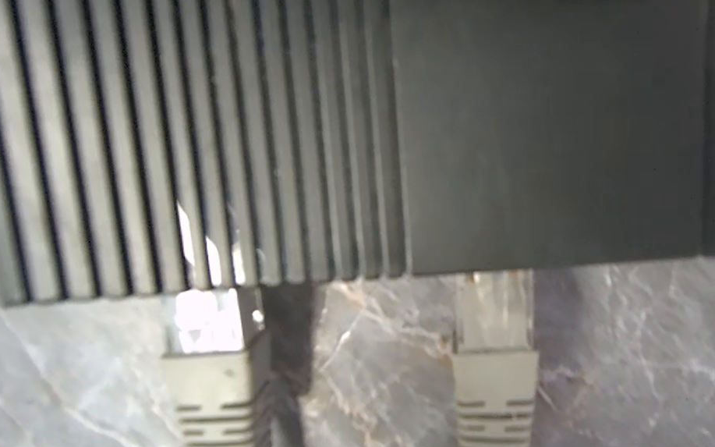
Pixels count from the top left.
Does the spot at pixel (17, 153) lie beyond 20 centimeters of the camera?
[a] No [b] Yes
a

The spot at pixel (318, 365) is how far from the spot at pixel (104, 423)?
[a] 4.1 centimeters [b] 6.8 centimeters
a

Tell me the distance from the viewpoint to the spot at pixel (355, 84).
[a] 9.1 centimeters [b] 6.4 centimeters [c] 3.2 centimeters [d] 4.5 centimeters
b

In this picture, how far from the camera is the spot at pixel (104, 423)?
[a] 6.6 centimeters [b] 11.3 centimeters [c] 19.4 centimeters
b

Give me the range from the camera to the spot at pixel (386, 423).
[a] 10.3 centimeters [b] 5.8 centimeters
a

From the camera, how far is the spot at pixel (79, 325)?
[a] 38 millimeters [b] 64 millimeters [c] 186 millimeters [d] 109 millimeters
d

